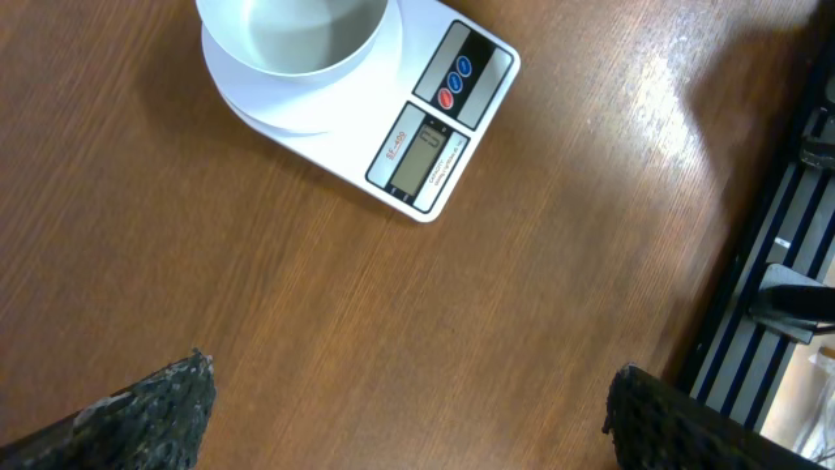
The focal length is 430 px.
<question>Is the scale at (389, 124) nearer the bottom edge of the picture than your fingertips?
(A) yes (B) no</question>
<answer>B</answer>
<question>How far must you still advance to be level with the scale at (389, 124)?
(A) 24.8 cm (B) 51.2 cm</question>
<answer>A</answer>
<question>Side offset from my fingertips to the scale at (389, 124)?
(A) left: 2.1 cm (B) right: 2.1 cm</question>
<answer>A</answer>
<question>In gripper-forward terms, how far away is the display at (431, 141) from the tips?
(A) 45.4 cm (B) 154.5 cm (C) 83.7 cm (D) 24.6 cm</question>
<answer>D</answer>
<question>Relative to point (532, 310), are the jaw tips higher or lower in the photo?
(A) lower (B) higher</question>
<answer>A</answer>
